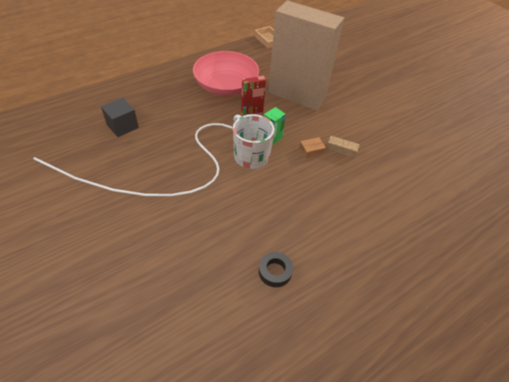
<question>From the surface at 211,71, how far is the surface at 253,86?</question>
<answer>About 0.219 metres</answer>
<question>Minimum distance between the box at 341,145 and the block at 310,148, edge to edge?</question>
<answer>About 0.010 metres</answer>
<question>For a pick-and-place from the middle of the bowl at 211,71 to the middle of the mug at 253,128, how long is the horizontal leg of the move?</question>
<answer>About 0.243 metres</answer>
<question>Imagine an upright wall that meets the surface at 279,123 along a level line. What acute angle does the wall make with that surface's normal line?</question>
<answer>About 89°</answer>
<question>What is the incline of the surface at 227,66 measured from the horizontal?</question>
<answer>About 44°</answer>
